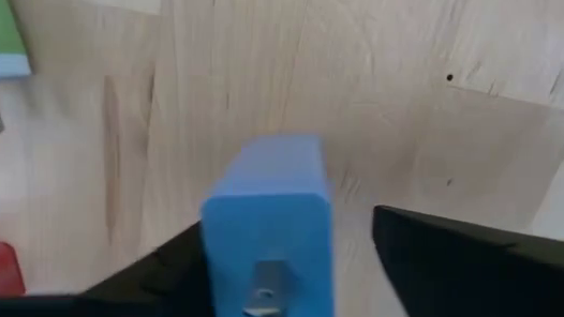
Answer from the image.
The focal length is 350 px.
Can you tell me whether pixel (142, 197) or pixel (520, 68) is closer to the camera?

pixel (520, 68)

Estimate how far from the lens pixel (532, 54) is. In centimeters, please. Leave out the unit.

10.9

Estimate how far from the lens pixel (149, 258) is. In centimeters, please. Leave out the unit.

6.9

